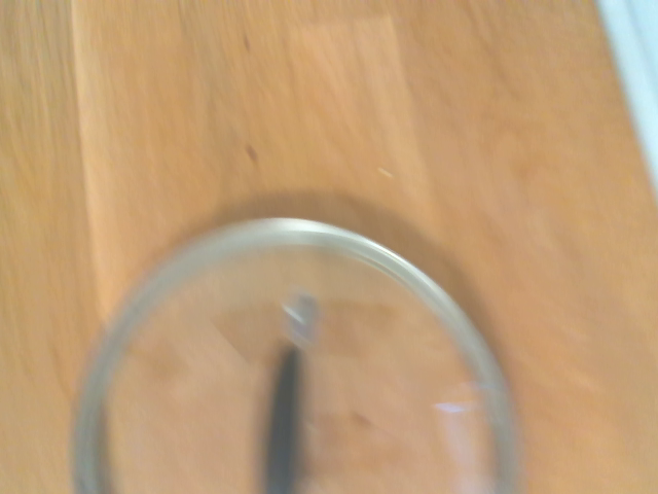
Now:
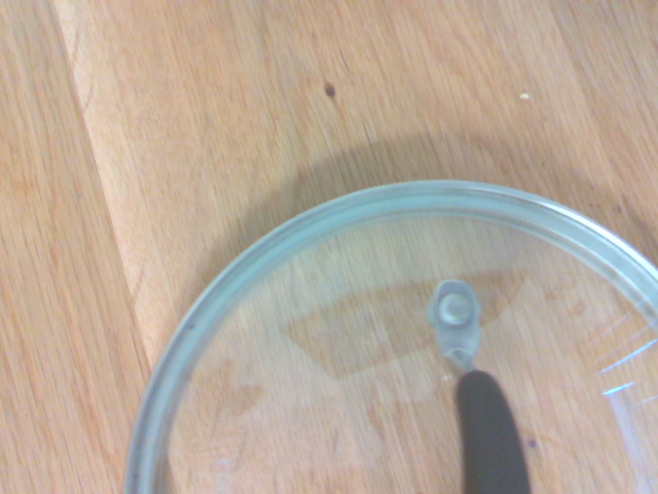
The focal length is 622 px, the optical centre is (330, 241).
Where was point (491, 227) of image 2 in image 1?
[349, 261]
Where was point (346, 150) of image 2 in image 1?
[257, 196]
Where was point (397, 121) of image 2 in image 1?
[295, 180]
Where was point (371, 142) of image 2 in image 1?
[275, 192]
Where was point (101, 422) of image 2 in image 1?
[62, 359]
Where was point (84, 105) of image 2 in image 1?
[83, 145]
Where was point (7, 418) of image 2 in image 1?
[1, 348]
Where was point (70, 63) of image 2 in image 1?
[78, 115]
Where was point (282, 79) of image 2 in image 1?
[220, 142]
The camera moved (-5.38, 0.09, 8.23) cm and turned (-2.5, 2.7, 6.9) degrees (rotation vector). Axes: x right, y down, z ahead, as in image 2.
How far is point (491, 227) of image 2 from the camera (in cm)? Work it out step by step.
In image 1: (349, 261)
Lens distortion: small
With the camera's turn undone = (349, 261) rotated by (2.5, -2.7, -6.9) degrees = (320, 233)
Disparity in x = 320 - 491 = -171 px
Pixels from centre = 320 - 330 = -10 px
Depth = (focal length * move right - pixels from centre * move ahead) / disparity = (622 * (-5.38) - (-10) * 8.23) / (-171) = (-3346.36 - (-82.3)) / (-171) = -3264.06 / (-171) = 19.1 cm
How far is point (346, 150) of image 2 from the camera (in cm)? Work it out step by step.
In image 1: (257, 196)
Lens distortion: small
With the camera's turn undone = (257, 196) rotated by (2.5, -2.7, -6.9) degrees = (220, 179)
Disparity in x = 220 - 346 = -126 px
Pixels from centre = 220 - 330 = -110 px
Depth = (focal length * move right - pixels from centre * move ahead) / disparity = (622 * (-5.38) - (-110) * 8.23) / (-126) = (-3346.36 - (-905.3)) / (-126) = -2441.06 / (-126) = 19.4 cm
